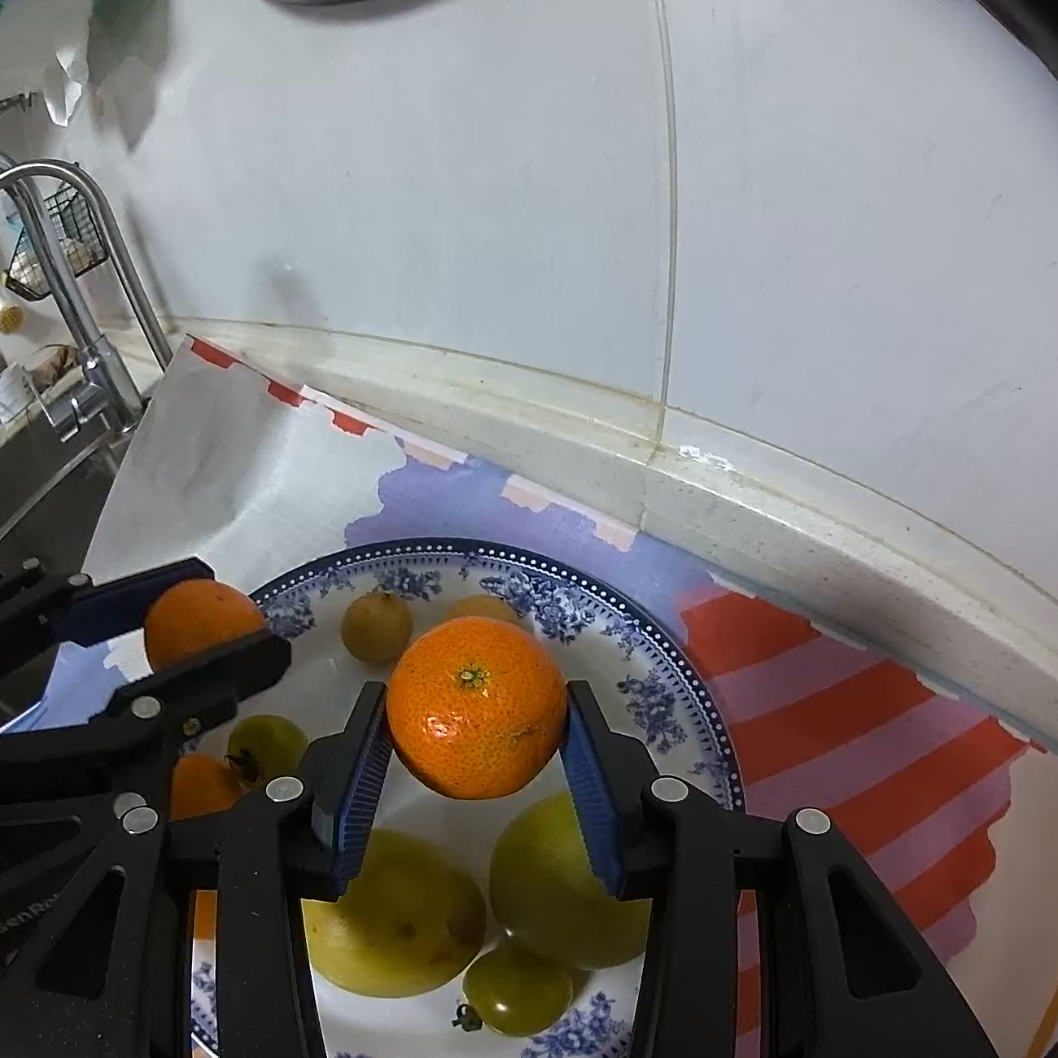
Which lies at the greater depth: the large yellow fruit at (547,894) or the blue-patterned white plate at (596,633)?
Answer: The blue-patterned white plate
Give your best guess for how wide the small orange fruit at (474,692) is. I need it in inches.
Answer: 1.5 in
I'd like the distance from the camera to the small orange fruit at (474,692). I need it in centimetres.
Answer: 9.8 cm
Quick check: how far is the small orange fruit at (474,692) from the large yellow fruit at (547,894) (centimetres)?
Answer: 5.0 cm
